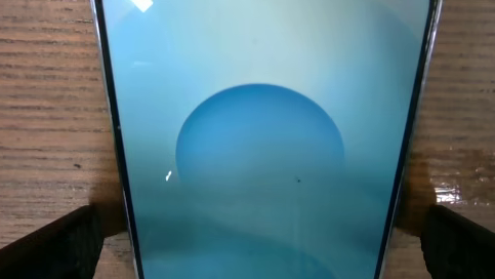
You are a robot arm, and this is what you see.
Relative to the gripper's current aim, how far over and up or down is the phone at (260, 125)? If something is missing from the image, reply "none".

I'd say 0.0 in to the left and 1.3 in up.

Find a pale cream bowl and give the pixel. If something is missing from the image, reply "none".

none

